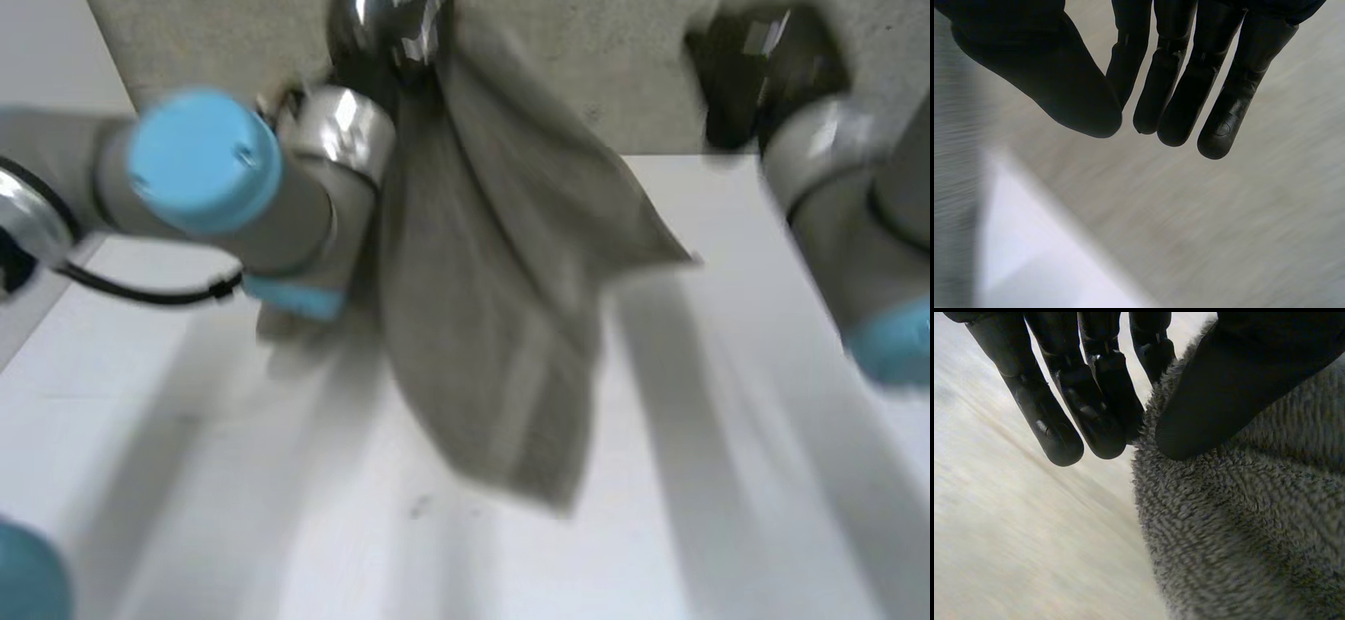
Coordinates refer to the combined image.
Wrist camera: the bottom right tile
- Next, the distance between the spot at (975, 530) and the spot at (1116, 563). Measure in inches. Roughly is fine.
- About 11 in.
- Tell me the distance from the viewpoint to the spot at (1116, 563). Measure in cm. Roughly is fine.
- It's 49 cm away.
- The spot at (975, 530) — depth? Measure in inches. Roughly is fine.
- Its depth is about 21 in.
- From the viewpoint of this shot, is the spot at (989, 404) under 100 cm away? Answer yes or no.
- yes
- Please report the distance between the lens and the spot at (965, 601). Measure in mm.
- Roughly 465 mm.
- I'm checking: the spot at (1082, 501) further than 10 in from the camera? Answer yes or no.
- yes
